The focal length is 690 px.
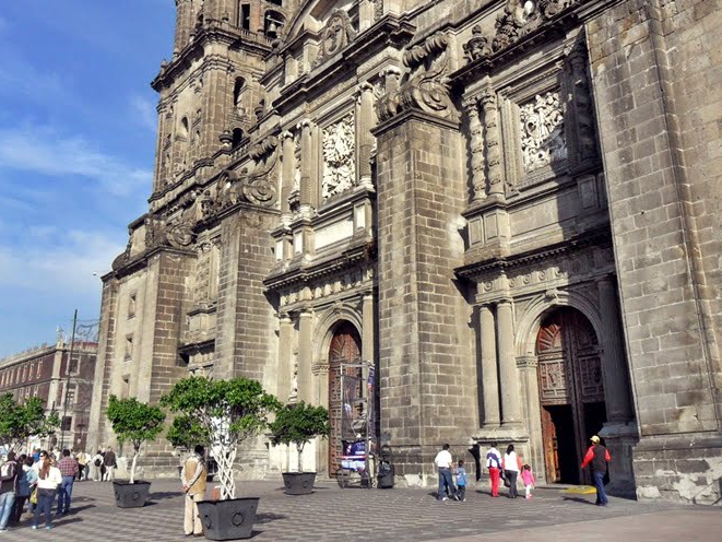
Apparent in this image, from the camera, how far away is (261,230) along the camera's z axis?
96.7 ft

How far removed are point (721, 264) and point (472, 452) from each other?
8467mm

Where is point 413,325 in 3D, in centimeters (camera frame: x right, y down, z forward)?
(146, 151, 1940)

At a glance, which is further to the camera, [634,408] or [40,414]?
[40,414]

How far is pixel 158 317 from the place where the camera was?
34.8 meters

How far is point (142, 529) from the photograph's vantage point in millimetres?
13205

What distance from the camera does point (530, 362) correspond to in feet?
61.7

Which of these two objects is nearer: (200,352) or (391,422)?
(391,422)

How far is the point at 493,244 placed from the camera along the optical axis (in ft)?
65.2

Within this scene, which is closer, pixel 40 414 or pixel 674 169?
pixel 674 169

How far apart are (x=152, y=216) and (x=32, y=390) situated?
1904 inches

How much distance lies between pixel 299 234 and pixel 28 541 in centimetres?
1707

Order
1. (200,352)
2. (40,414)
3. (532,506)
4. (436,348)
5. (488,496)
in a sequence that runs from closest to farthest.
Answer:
(532,506) < (488,496) < (436,348) < (40,414) < (200,352)

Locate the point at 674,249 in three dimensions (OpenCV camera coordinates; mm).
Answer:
(6391, -435, 14150)

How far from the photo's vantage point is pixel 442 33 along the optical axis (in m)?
23.2

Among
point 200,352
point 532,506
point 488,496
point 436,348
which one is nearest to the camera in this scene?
point 532,506

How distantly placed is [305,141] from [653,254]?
56.5ft

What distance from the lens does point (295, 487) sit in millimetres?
19504

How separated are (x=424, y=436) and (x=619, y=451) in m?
5.05

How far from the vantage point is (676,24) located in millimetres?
15632

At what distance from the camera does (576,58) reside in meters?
18.7

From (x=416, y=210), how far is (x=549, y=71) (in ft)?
17.7

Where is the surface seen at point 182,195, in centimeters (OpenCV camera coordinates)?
(-1026, -437, 4002)
